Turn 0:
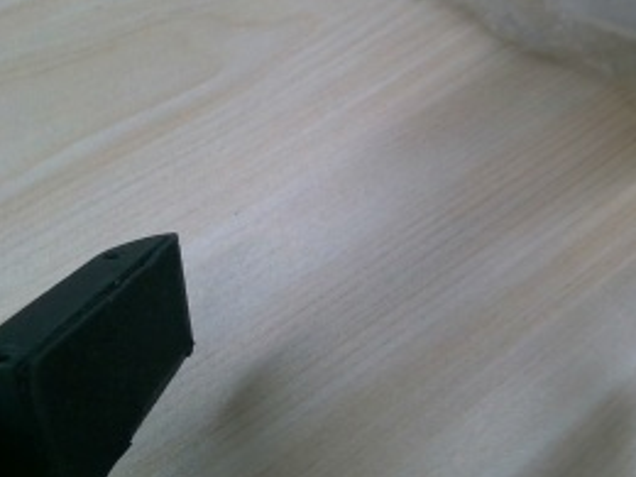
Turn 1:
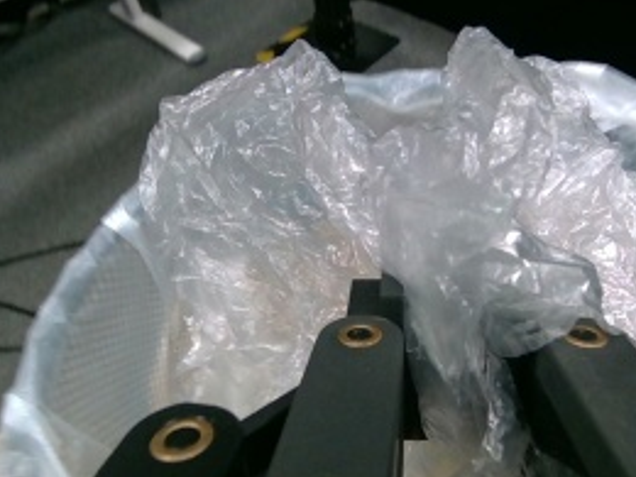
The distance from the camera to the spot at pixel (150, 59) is 1.844 metres.
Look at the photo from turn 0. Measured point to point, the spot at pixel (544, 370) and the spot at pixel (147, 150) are 0.108 metres apart.
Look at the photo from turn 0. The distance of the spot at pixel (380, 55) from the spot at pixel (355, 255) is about 0.063 metres.
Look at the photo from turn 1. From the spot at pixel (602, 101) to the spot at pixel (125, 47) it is 1.971 metres.
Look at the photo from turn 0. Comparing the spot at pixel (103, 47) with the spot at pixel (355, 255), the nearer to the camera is the spot at pixel (355, 255).
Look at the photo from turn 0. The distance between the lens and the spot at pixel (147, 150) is 0.141 metres.
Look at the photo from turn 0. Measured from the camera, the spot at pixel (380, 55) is 0.149 metres away.
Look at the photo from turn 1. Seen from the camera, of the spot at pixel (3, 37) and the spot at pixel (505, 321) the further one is the spot at pixel (3, 37).
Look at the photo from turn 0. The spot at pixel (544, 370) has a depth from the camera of 0.105 metres.
